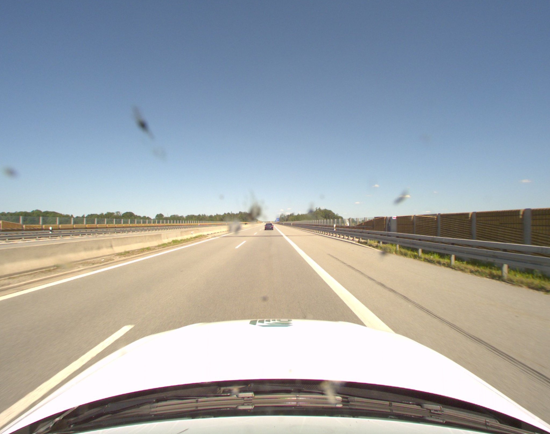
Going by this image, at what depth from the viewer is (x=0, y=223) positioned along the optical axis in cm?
2097

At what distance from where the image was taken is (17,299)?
17.5ft

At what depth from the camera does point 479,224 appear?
31.9 feet

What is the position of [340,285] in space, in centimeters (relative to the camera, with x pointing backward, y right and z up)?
(-622, 154, -161)

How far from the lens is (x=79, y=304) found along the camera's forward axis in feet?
16.2

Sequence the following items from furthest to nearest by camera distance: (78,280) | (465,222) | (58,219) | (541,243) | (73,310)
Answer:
(58,219)
(465,222)
(541,243)
(78,280)
(73,310)

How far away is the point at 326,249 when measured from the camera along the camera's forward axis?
14.2 metres

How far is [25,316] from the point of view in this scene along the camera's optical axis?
4303 mm

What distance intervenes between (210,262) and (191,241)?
12.7 metres

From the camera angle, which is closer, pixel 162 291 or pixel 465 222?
pixel 162 291

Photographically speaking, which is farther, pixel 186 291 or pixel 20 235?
pixel 20 235

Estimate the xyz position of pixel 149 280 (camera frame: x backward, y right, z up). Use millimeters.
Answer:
(-6947, -3408, -1708)

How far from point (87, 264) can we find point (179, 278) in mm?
5167

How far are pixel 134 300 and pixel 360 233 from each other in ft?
52.9

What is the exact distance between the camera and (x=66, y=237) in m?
26.8

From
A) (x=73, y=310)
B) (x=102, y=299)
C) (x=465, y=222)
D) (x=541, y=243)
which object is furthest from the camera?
(x=465, y=222)

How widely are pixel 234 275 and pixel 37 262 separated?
21.6 ft

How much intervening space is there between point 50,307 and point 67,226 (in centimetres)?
2991

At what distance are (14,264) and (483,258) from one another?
13.7 m

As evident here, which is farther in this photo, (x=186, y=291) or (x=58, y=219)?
(x=58, y=219)

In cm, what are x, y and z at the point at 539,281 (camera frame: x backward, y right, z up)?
(-663, 652, -157)

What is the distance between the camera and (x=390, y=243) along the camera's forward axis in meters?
12.7

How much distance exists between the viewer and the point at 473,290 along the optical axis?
570cm
